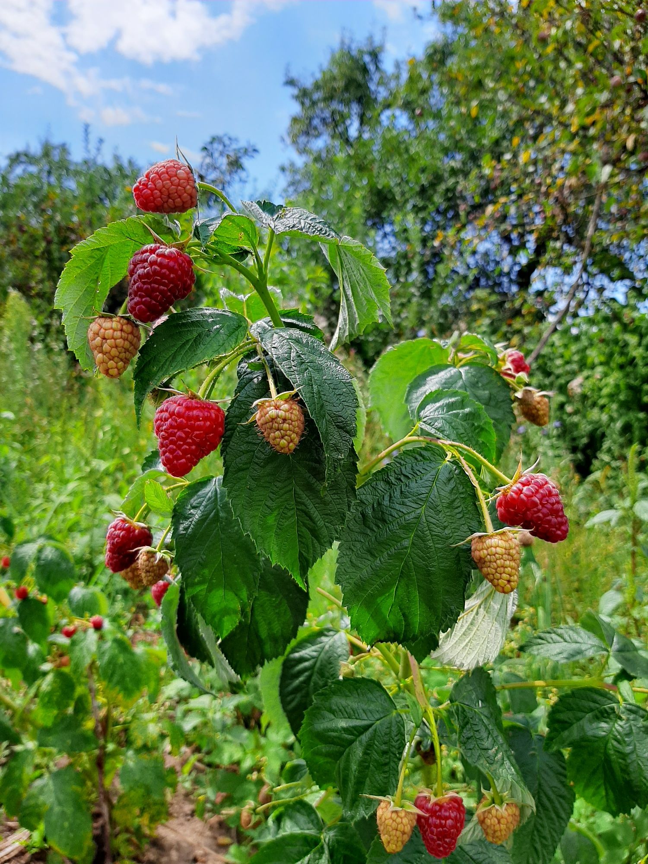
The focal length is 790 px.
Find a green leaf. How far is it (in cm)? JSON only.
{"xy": [281, 484], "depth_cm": 24.3}
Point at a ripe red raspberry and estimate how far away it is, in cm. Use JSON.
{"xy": [157, 281], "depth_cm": 22.8}
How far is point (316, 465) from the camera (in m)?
0.245
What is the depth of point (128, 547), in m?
0.296
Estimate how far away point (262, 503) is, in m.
0.240
